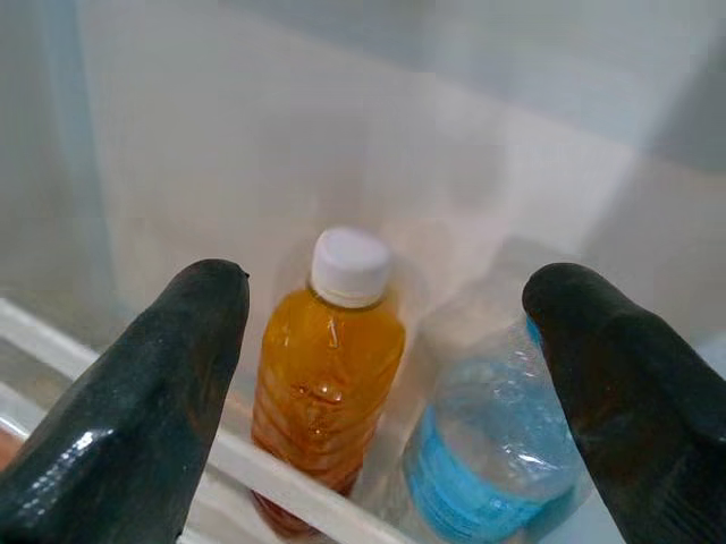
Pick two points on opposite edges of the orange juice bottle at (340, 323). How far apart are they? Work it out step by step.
Physical size ≈ 9.5 cm
Edges: (290, 462), (372, 237)
Apparent size = √((372 − 290)² + (462 − 237)²) = 239 px
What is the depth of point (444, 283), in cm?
18.9
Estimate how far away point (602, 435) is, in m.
0.08
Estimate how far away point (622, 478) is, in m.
0.07
